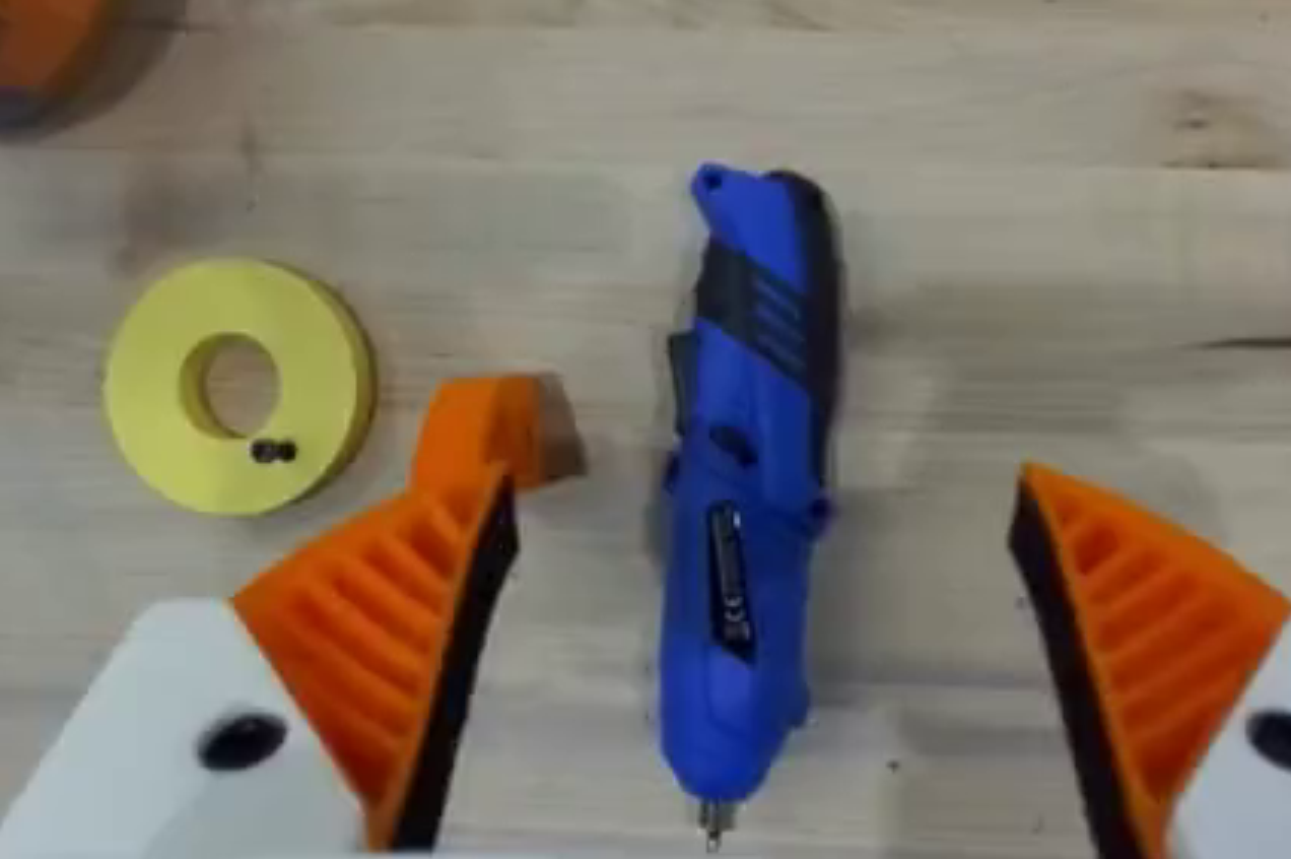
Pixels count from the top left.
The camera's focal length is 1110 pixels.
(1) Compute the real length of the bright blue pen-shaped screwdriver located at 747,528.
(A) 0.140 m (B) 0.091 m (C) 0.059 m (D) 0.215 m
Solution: D
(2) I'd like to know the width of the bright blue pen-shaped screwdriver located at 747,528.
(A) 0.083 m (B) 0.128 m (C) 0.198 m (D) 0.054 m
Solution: D
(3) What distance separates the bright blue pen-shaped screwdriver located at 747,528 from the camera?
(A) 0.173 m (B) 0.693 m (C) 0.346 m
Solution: C
